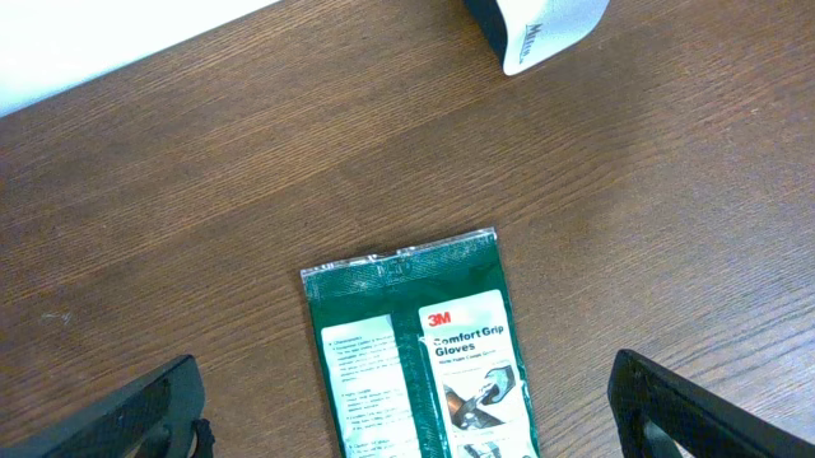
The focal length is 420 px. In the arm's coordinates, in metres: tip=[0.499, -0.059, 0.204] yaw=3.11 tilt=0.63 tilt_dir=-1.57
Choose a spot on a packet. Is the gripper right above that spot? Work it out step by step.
Packet: pixel (420, 351)
Where the gripper would land: (412, 326)
Offset right in the image ≈ 0.007 m
Offset up in the image ≈ -0.017 m
Image right, in the arm's axes = (cos(yaw), sin(yaw)) = (cos(3.11), sin(3.11)) = (-1.000, 0.032)
Image up, in the arm's axes = (-sin(yaw), cos(yaw)) = (-0.032, -1.000)
Move = offset right * image right + offset up * image up = 0.007 * (-1.000, 0.032) + (-0.017) * (-0.032, -1.000) = (-0.006, 0.017) m
Target = tip + move = (0.499, -0.059) + (-0.006, 0.017) = (0.493, -0.042) m
Distance to move = sqrt((-0.006)^2 + 0.017^2) = 0.018 m
Lined up (within 0.02 m)? 0.018 < 0.02, so yes
